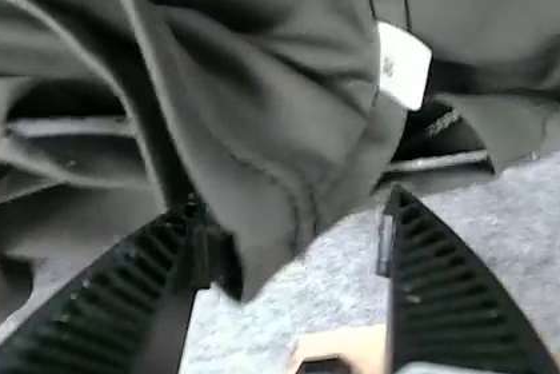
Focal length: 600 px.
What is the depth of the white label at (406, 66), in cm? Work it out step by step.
Real span ≈ 1.3 cm
Endpoints: (379, 66), (430, 66)
Span in pixels = 430 − 379 = 51 px
Depth = focal length × real span / span in pixels = 600 × 1.3 / 51 = 15.3 cm
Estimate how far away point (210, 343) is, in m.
0.210
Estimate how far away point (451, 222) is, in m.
0.189
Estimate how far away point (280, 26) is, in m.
0.162
